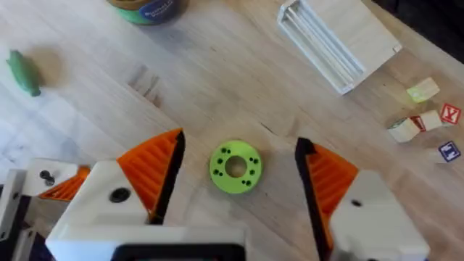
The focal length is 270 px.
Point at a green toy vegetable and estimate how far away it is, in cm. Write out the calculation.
Location: (23, 72)
Edge pixels: (10, 50), (39, 94)
Size in the image = sqrt((39 - 10)**2 + (94 - 50)**2) = 53 px
Real size ~ 9.0 cm
Distance from the camera = focal length * real size / size in the image = 270 * 9.0 / 53 = 45.8 cm
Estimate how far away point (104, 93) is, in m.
0.48
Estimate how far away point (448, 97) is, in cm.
47.9
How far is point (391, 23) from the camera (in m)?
0.50
